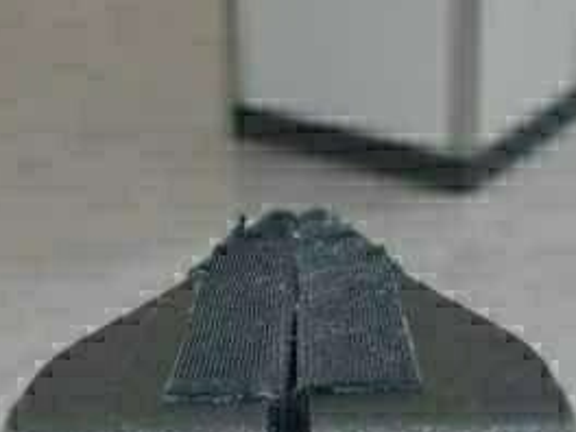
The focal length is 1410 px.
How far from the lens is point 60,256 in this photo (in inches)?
105.52

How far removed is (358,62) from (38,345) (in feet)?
3.079

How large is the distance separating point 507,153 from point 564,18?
35.2 cm

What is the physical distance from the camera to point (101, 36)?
12.731 ft

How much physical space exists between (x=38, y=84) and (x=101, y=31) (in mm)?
437

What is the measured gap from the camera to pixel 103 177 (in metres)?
3.005

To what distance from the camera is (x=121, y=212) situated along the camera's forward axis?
9.323 ft

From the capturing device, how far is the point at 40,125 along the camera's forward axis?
3.290 m

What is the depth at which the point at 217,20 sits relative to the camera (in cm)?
396.2

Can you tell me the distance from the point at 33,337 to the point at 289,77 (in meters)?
0.906

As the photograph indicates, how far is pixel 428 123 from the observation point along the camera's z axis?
283.6 cm

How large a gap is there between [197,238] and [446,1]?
66.8 cm

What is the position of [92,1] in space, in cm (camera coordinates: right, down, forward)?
(-58.4, -64.3, 418.9)

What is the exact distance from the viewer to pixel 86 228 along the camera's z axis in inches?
109.49

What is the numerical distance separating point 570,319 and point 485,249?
294 mm

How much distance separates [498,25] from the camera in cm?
278.5

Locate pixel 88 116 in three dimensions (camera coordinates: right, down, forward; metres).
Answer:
(-0.472, -0.235, 3.325)

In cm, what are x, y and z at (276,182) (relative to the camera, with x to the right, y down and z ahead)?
(-2.6, -7.1, 294.1)
